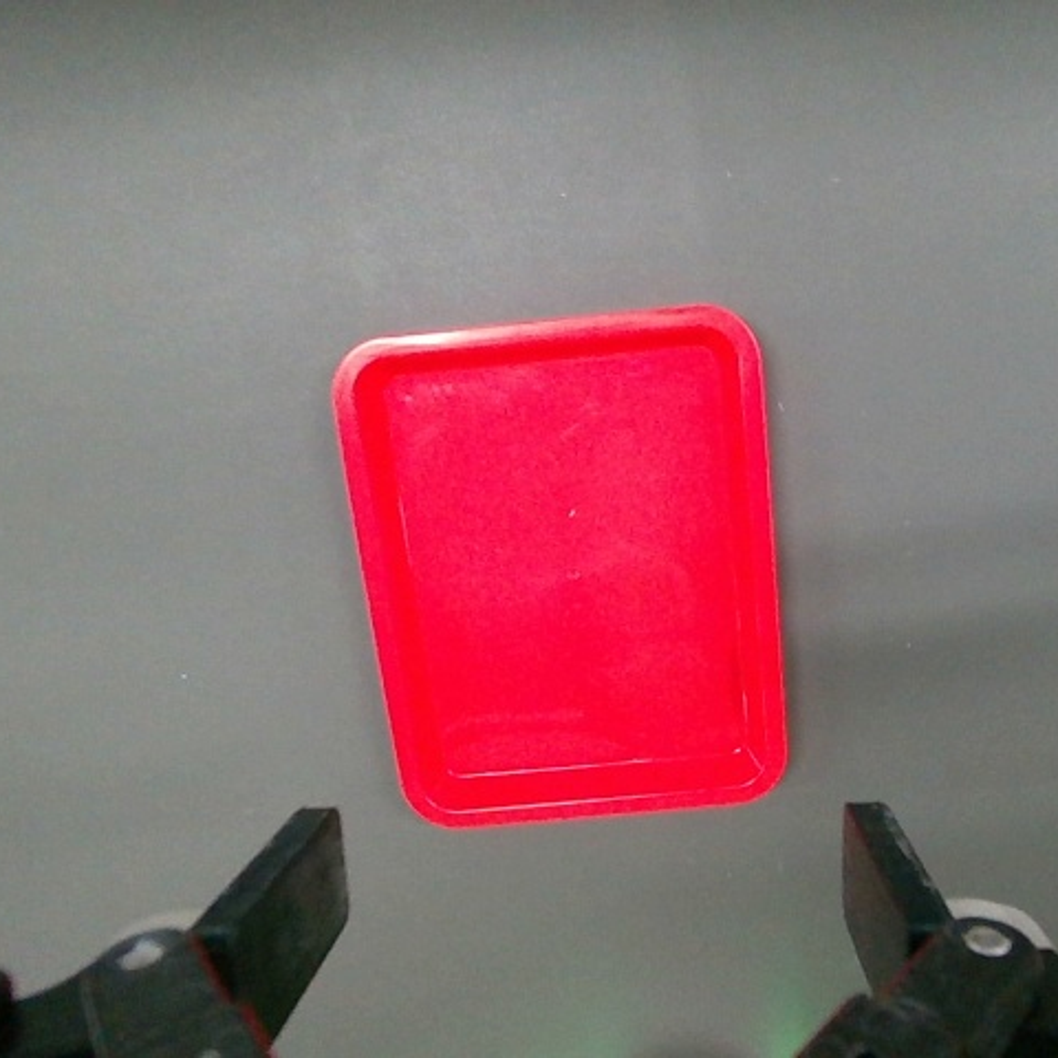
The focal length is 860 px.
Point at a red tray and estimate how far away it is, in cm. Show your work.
Pixel: (558, 479)
Opposite edges: (541, 323), (590, 814)
Size in the image = √((590 − 541)² + (814 − 323)²) = 493 px
Physical size ≈ 33.4 cm
Distance = focal length × physical size / size in the image = 860 × 33.4 / 493 = 58.3 cm
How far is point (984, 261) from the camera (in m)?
0.536
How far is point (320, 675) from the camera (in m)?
0.595
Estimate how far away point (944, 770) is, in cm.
61.2
